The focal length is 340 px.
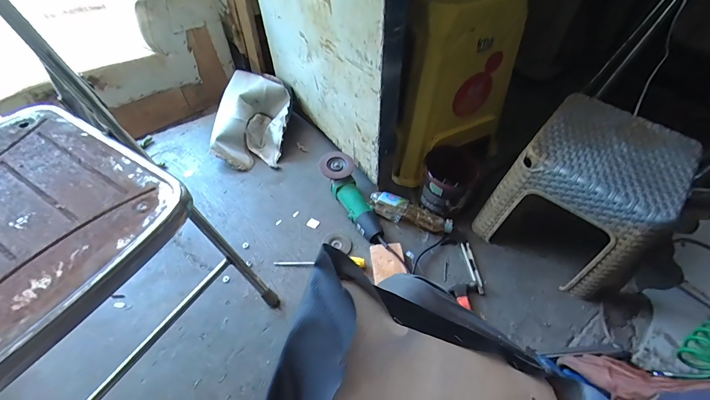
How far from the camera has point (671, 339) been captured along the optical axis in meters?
0.727

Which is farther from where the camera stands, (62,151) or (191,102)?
(191,102)

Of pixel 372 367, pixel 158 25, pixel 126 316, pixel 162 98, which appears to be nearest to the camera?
pixel 372 367

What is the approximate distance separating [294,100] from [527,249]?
0.849 metres

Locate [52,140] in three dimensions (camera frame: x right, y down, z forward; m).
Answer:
(-0.446, -0.088, 0.496)

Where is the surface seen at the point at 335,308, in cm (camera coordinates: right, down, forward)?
(-1.8, 9.8, 30.5)

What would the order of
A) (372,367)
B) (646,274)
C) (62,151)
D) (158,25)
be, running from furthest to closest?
(158,25) → (646,274) → (62,151) → (372,367)

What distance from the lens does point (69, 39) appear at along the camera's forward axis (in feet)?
4.499

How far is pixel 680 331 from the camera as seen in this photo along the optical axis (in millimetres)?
734

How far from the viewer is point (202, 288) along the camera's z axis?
64.9cm

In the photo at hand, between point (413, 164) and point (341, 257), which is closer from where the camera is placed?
point (341, 257)

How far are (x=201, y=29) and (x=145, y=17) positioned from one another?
0.172 m

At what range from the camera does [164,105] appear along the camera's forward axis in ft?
4.126

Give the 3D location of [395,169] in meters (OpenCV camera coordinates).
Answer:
(0.116, -0.085, 0.953)

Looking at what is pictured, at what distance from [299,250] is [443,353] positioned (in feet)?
1.779

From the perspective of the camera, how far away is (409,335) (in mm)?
359

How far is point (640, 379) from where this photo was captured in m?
0.549

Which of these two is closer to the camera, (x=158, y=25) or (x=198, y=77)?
(x=158, y=25)

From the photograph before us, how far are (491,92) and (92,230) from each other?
86.5 centimetres

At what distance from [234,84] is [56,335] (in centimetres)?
96.8

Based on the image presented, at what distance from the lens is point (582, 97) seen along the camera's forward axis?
0.811 m

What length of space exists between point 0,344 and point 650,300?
1.151 metres

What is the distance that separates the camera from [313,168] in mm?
1004
